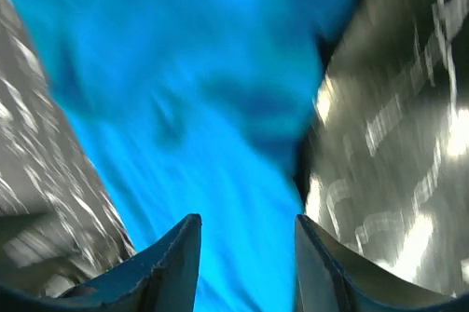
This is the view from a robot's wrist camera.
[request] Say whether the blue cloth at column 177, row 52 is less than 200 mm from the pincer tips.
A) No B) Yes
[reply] B
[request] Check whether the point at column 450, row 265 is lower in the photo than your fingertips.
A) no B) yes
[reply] B
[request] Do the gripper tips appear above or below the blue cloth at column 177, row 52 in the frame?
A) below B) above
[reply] A
